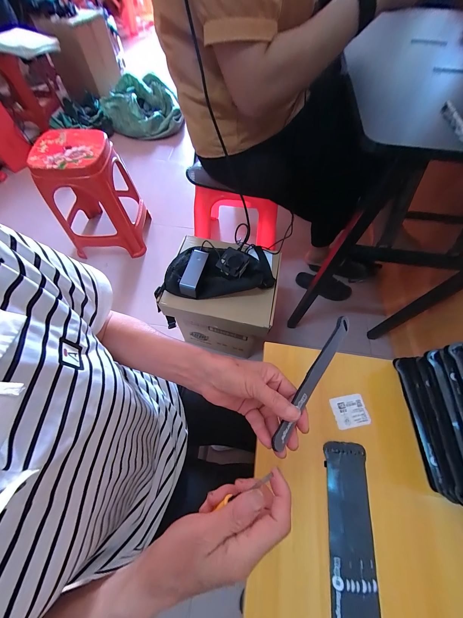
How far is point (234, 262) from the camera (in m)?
0.639
